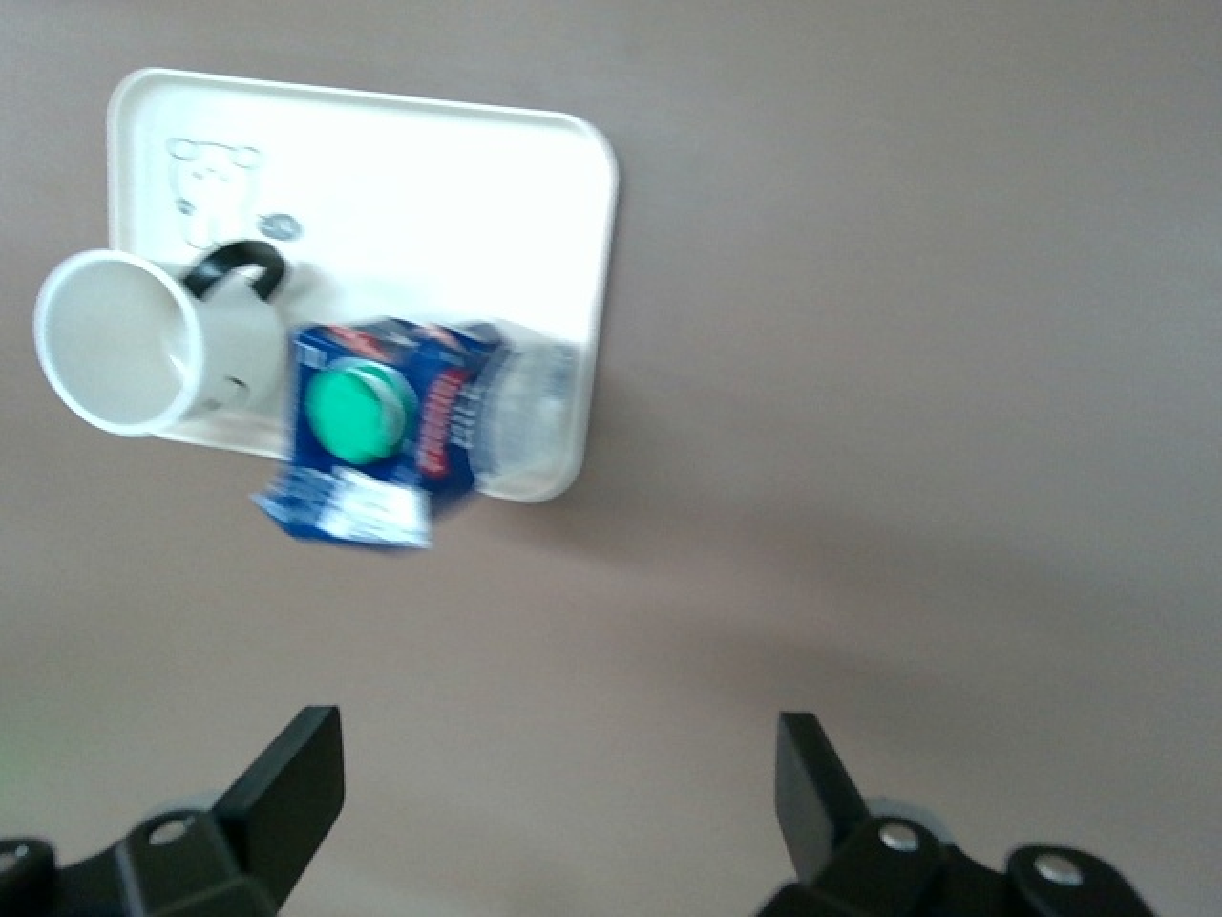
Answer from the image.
Give me the range from the camera to the cup.
(A) 842 millimetres (B) 1669 millimetres (C) 425 millimetres
Answer: C
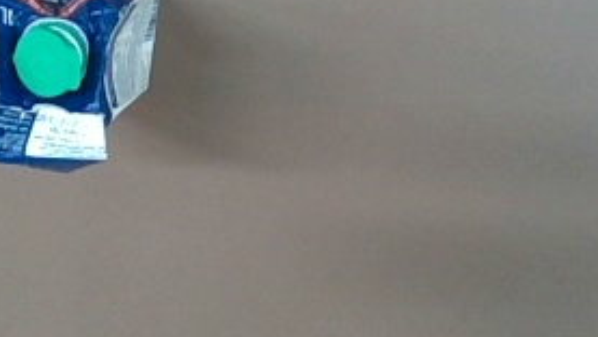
Give me the range from the camera to the green cap.
(A) 358 millimetres (B) 516 millimetres
Answer: A
